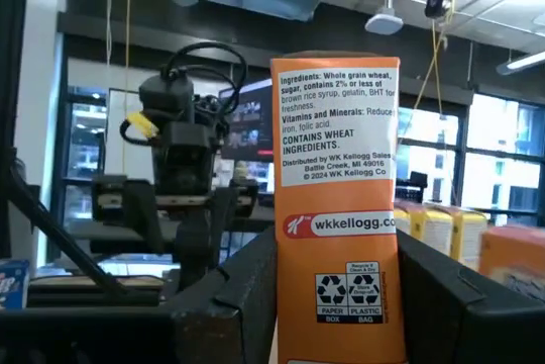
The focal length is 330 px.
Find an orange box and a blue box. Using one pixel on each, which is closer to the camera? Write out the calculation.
Orange box: at (333, 92), depth ≈ 9.1 cm
Blue box: at (1, 276), depth ≈ 47.9 cm
Compare the depths: 9.1 < 47.9
Closer: orange box
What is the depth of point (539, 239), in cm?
19.9
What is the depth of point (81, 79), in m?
3.243
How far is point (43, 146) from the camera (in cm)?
304.4
